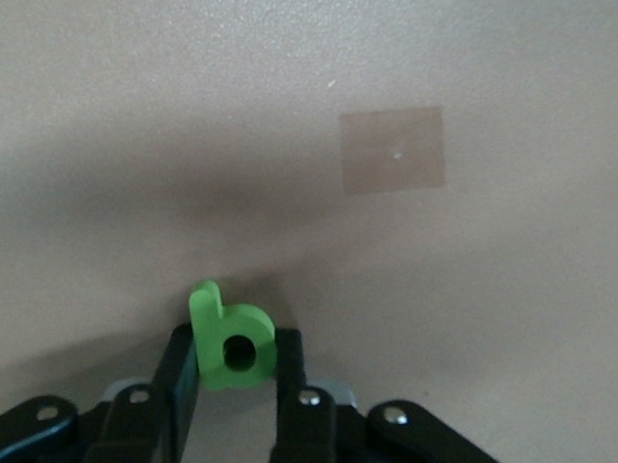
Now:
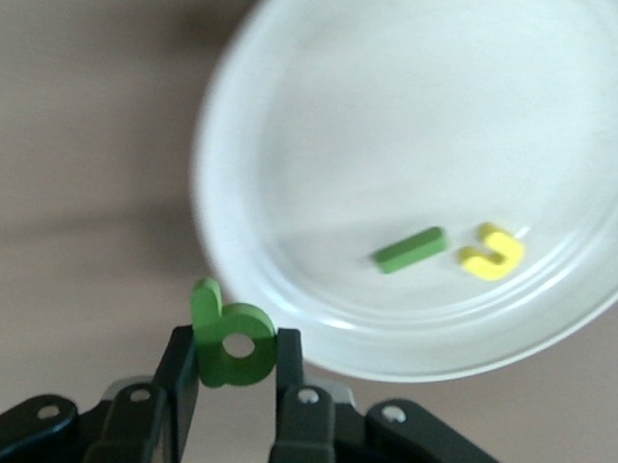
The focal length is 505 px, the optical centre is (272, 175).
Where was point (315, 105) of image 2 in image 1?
out of view
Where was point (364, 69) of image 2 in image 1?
out of view
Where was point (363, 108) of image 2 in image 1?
out of view
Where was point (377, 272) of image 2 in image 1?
out of view
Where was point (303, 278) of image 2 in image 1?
out of view
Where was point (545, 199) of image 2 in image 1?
out of view
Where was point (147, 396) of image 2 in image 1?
on the gripper
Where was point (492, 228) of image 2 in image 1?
out of view
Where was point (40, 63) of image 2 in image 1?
out of view
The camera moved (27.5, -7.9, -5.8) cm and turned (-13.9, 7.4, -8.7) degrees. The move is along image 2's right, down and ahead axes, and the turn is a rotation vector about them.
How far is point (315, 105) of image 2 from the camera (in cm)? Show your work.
In image 1: out of view, so can't triangulate
Estimated depth ~ 19.2 cm
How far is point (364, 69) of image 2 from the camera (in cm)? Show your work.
In image 1: out of view, so can't triangulate
Estimated depth ~ 18.8 cm
